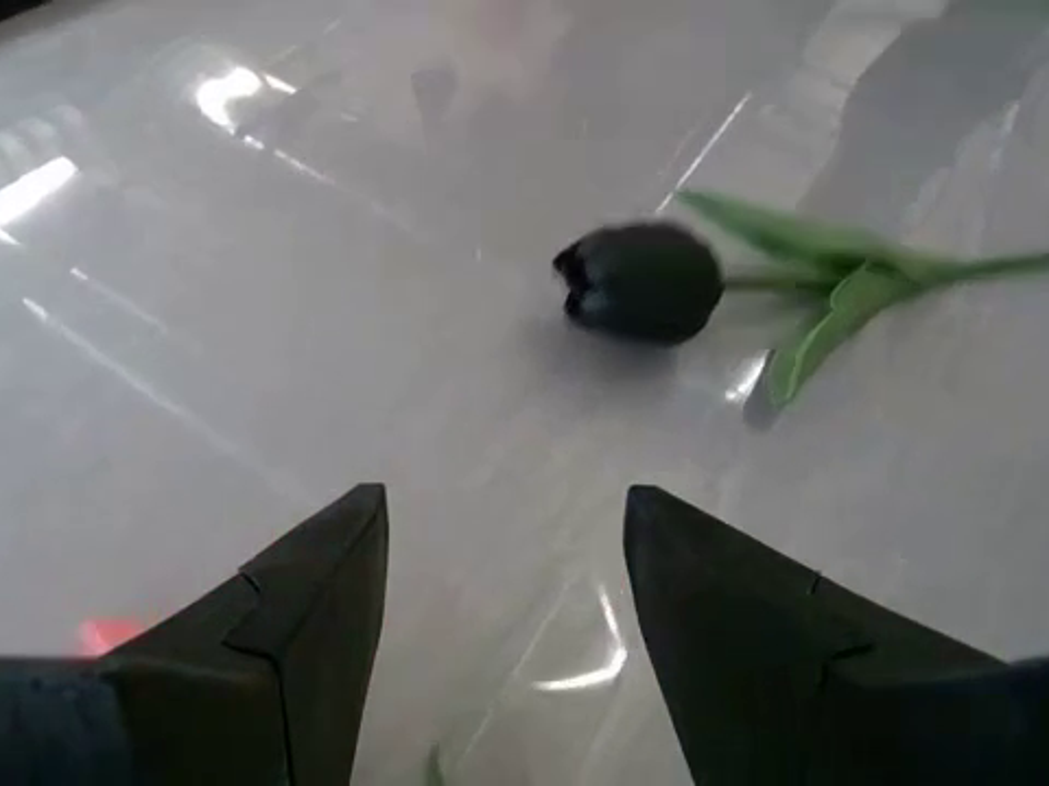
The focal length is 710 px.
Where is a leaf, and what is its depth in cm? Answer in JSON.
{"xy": [807, 243], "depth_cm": 23.4}
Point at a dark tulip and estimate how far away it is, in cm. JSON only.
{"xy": [643, 274], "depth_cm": 19.3}
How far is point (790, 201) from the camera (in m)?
0.267
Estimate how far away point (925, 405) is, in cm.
21.3
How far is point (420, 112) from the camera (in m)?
0.278
